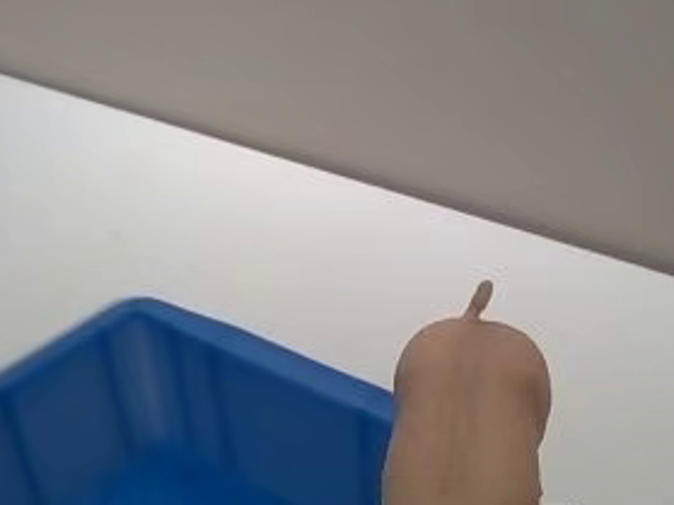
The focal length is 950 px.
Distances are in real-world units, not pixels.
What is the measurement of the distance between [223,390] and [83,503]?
7.7 centimetres

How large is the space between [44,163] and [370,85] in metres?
0.24

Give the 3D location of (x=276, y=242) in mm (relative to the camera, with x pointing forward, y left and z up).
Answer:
(582, 35, 5)

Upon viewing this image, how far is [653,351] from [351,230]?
8.01 inches

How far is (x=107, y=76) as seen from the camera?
778 mm

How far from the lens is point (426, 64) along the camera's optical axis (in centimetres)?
58.2

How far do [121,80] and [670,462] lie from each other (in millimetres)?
534

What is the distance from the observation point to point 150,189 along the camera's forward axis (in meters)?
0.65

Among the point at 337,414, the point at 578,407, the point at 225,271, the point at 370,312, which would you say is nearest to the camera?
the point at 337,414

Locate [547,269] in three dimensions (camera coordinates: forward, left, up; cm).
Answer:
(54.1, -12.2, -1.0)

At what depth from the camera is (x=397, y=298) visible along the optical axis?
1.714 ft

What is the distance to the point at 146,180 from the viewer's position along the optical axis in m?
0.66

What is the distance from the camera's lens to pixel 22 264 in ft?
1.88

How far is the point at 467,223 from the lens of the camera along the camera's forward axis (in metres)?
0.59

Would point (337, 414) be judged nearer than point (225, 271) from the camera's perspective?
Yes

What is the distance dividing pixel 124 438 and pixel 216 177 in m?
0.28

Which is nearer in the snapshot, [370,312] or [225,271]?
[370,312]

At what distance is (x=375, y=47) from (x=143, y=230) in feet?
0.60

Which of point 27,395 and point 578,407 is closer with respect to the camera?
point 27,395

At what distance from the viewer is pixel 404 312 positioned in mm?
510

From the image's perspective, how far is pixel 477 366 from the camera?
0.17 m

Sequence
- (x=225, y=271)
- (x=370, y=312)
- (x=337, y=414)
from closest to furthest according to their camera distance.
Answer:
(x=337, y=414) < (x=370, y=312) < (x=225, y=271)

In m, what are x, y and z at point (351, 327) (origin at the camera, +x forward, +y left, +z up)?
(0.502, -0.008, -0.040)
